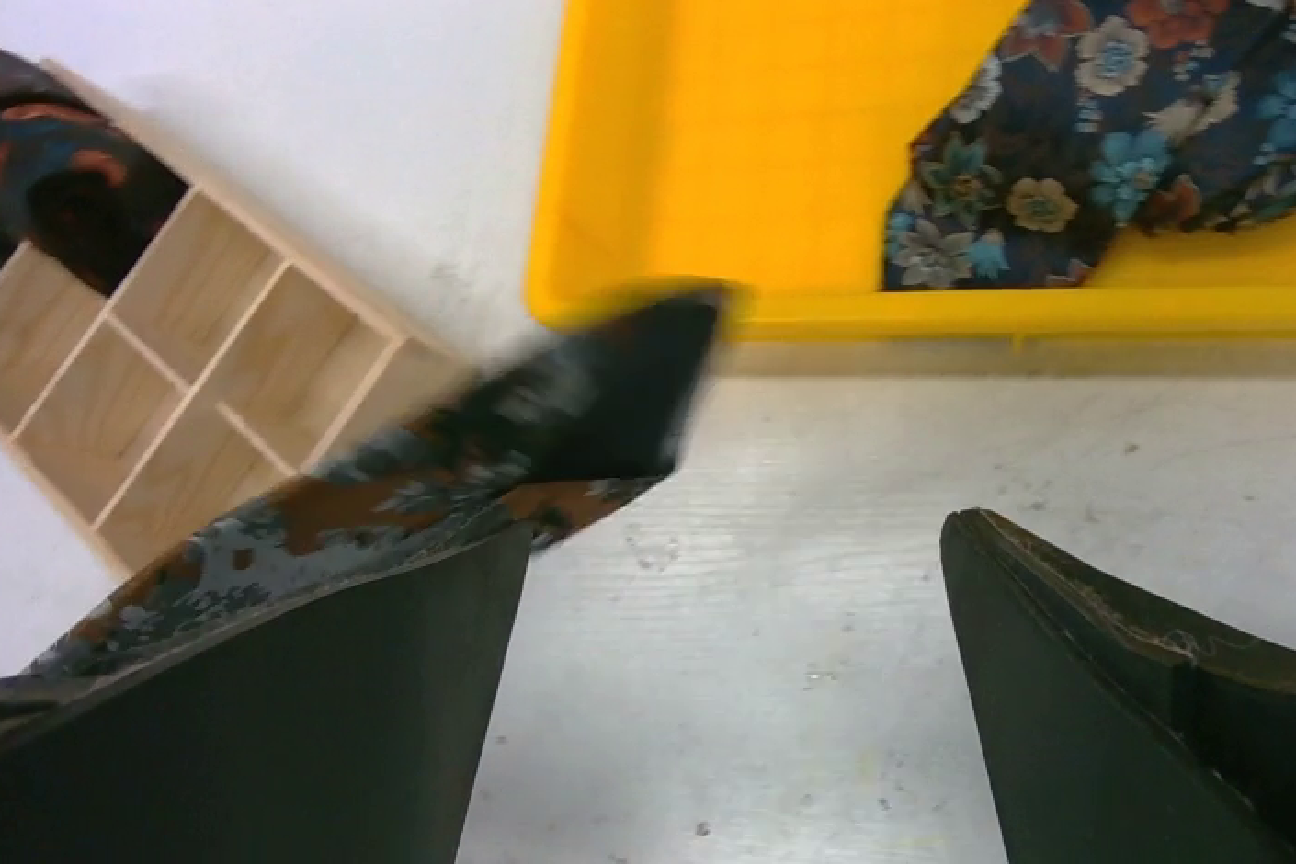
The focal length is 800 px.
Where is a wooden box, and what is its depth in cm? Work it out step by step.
Location: (181, 432)
Opposite edges: (49, 492), (261, 212)
Size in pixels = sqrt((261 - 49)**2 + (492 - 212)**2) = 351 px
Physical size ~ 16.0 cm
Depth = focal length * physical size / size in pixels = 800 * 16.0 / 351 = 36.5 cm
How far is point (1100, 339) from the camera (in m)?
0.313
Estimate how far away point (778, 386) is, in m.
0.343
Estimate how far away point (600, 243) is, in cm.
34.3
